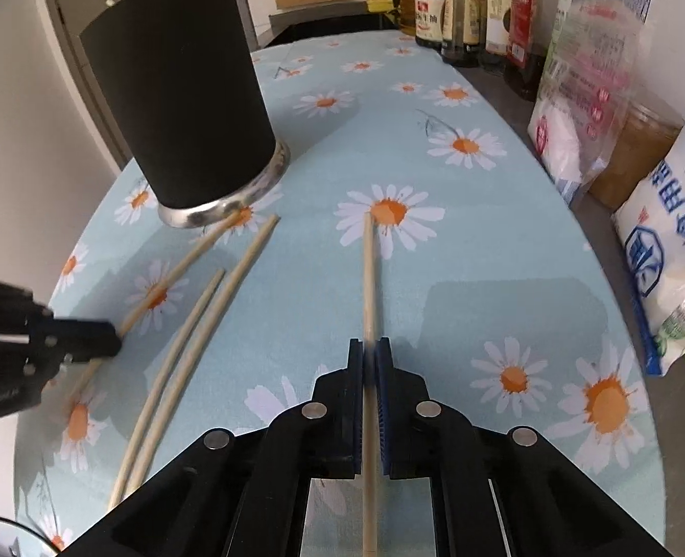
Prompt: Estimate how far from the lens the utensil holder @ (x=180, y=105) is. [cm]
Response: ~14.4 centimetres

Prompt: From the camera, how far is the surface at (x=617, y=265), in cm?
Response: ~13.6 centimetres

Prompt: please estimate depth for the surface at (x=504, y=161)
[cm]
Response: ~19.9 centimetres

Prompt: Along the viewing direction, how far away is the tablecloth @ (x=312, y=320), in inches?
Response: ~5.9 inches

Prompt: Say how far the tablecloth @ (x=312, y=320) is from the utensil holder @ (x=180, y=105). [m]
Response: ~0.144 metres

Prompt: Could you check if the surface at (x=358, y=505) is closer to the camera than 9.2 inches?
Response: Yep

